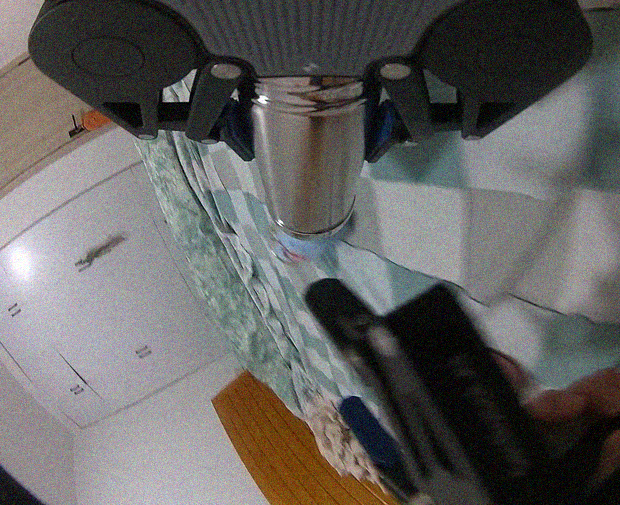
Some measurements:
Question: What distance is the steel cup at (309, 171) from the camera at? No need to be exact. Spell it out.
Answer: Ten centimetres

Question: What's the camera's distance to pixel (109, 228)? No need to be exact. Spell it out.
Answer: One hundred sixty-five centimetres

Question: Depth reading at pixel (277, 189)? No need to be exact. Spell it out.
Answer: Twelve centimetres

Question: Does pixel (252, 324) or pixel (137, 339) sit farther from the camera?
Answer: Pixel (137, 339)

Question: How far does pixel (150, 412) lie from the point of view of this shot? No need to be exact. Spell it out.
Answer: One hundred seventy-nine centimetres

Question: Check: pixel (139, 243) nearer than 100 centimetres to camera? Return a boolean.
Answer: False

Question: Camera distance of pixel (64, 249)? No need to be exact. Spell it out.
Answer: One hundred forty-six centimetres

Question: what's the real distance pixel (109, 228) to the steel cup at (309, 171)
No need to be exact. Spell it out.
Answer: Two hundred eight centimetres

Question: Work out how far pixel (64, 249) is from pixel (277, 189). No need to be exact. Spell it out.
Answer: Two hundred nineteen centimetres

